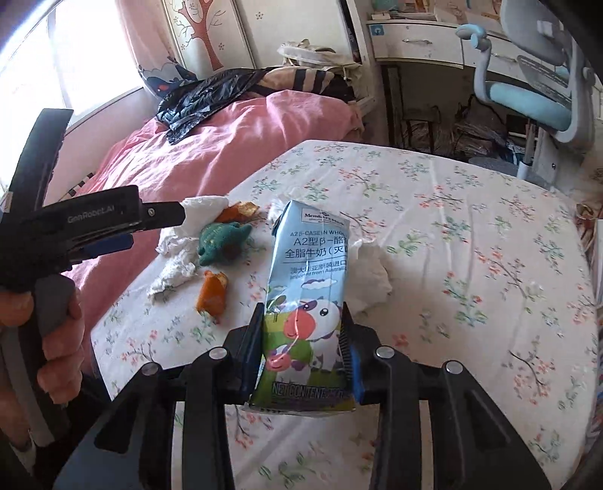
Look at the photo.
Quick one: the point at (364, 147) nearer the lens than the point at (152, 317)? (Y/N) N
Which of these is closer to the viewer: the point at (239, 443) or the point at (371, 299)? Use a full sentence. Of the point at (239, 443) and the point at (371, 299), the lower depth value goes to the point at (239, 443).
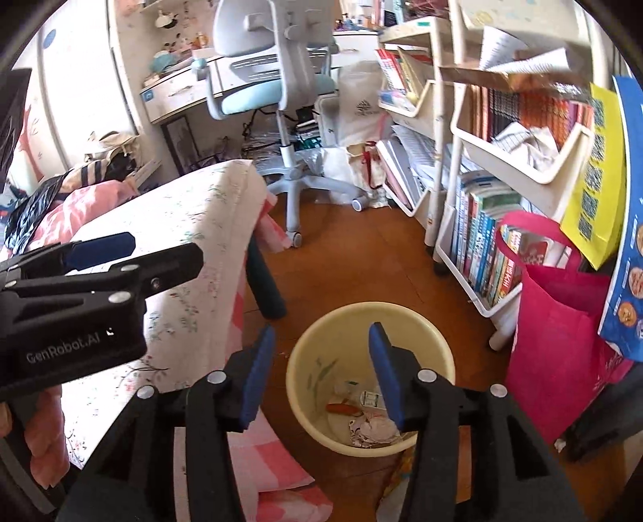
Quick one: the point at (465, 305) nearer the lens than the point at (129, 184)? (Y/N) Y
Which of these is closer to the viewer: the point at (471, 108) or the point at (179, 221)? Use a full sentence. Of the point at (471, 108) and the point at (179, 221), the lower depth value goes to the point at (179, 221).
